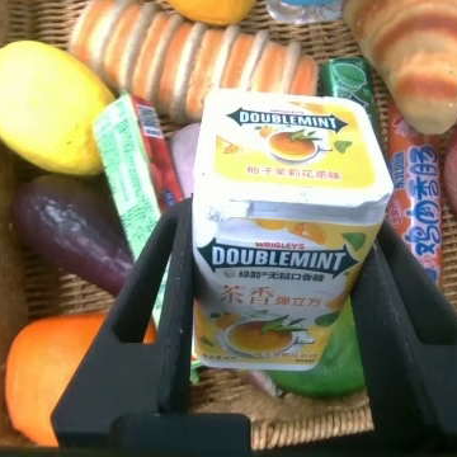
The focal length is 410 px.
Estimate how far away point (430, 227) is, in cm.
22.4
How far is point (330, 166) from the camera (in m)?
0.102
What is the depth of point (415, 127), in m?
0.212
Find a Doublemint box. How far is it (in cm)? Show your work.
Pixel: (288, 235)
Endpoints: (192, 225), (370, 251)
Size in the image = √((370 − 192)² + (251 − 225)²) = 180 px
Real size ≈ 4.6 cm
Distance from the camera = focal length × real size / size in the image = 410 × 4.6 / 180 = 10.5 cm
